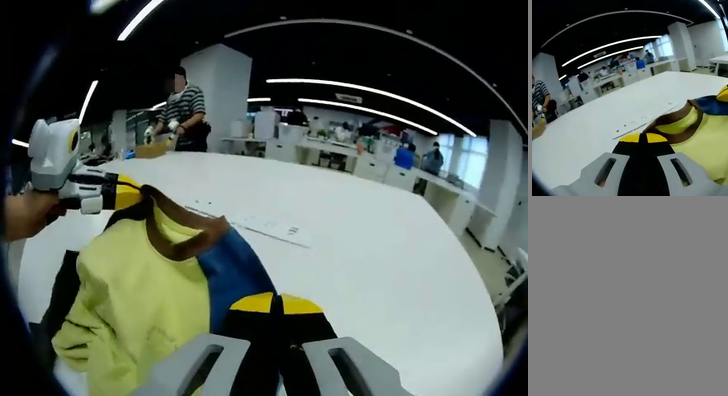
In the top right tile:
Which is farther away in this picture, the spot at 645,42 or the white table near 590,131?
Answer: the spot at 645,42
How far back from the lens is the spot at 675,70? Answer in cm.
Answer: 252 centimeters
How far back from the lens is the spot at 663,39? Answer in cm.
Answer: 398 centimeters
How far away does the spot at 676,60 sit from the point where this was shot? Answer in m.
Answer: 2.43 meters
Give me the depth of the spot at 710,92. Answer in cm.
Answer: 26 centimeters
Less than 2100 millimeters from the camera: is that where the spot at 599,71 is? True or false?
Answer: false
